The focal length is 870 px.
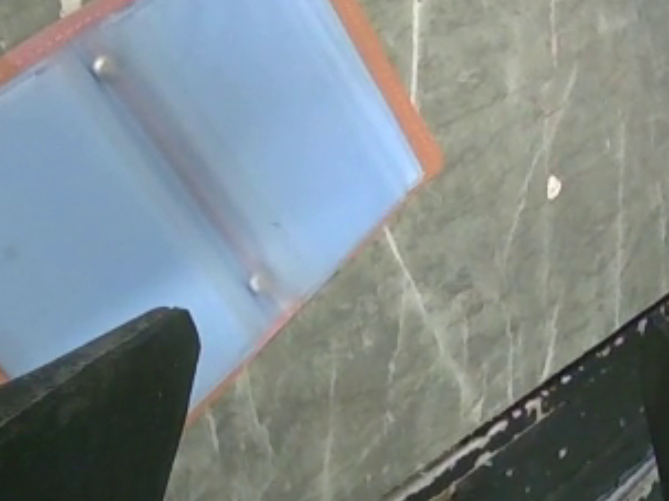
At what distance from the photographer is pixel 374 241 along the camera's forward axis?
290mm

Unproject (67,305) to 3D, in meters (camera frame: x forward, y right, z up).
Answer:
(0.221, -0.064, -0.013)

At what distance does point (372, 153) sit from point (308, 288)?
0.156 feet

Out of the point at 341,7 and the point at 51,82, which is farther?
the point at 341,7

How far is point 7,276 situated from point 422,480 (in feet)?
0.52

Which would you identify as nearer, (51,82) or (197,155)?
(51,82)

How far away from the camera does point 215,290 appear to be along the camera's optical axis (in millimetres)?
246

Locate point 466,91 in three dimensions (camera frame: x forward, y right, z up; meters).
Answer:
(0.315, 0.049, 0.059)

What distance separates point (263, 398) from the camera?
26.5 cm

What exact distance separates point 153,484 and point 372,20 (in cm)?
19.3

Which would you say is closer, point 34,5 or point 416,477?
point 34,5

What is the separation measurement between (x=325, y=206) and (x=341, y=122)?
0.03 metres

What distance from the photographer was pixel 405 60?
29.8 cm

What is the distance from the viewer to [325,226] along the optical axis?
0.27 metres

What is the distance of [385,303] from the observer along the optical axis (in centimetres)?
29.2

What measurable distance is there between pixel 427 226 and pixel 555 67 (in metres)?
0.10

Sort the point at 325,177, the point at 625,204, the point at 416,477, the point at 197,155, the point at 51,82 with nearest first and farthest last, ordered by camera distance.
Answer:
1. the point at 51,82
2. the point at 197,155
3. the point at 325,177
4. the point at 416,477
5. the point at 625,204

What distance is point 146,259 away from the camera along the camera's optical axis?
234 mm

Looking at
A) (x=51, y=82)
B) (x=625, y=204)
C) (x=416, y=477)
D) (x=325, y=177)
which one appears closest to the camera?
(x=51, y=82)

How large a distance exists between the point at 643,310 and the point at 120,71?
26.1cm

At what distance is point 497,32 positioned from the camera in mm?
325

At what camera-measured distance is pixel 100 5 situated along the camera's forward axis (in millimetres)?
232

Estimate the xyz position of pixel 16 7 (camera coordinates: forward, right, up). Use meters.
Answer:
(0.222, -0.077, 0.060)
